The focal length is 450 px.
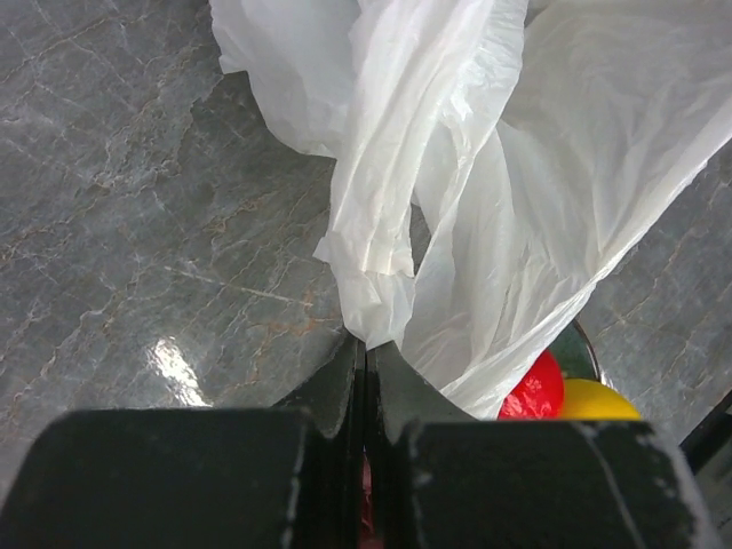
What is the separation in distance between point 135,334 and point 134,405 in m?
0.043

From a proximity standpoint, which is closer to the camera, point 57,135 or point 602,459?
point 602,459

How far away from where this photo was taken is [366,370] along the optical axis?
104mm

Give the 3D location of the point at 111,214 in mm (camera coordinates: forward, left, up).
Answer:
(257, 151, 35)

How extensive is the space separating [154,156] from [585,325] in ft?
1.110

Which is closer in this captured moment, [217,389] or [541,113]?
[541,113]

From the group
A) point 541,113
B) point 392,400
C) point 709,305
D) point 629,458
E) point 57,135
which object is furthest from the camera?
point 709,305

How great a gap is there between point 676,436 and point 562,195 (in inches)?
13.27

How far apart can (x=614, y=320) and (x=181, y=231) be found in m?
0.342

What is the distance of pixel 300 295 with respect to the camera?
0.960 ft

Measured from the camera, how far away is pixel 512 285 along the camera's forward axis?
0.607ft

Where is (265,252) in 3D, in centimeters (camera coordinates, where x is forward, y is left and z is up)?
(28.5, 6.8, 1.5)

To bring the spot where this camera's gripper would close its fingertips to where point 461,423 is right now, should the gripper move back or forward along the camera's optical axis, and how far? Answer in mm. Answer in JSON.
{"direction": "back", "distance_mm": 116}

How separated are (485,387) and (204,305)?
184mm

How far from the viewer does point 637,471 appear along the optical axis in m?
0.031

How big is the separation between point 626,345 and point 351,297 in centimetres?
34.4

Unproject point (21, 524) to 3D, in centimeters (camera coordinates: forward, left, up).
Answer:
(2.9, 2.3, -1.6)

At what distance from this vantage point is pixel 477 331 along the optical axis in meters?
0.175

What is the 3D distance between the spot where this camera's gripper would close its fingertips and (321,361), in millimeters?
158

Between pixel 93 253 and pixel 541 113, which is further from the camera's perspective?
pixel 93 253

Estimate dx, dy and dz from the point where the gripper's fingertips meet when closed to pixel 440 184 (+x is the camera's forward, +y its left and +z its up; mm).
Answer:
(41, -31, 57)

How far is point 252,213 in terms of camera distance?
0.922 ft

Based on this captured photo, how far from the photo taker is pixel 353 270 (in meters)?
0.122

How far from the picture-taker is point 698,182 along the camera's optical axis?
15.64 inches

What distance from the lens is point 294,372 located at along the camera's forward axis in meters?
0.293

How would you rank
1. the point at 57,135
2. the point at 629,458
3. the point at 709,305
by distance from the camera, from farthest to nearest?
the point at 709,305
the point at 57,135
the point at 629,458

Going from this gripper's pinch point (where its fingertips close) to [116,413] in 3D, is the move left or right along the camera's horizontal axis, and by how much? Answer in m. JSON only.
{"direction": "left", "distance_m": 0.018}
